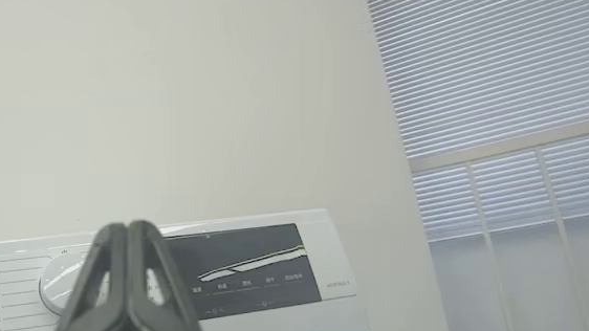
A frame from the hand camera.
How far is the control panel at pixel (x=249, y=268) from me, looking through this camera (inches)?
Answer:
20.5in.
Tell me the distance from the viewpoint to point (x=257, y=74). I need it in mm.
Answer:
1238mm.
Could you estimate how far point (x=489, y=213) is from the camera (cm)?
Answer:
194.0cm.
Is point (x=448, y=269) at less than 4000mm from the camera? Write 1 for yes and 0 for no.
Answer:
1
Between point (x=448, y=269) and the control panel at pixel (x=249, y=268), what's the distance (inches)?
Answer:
61.6in.
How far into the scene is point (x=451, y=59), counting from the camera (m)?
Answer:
1.976m.
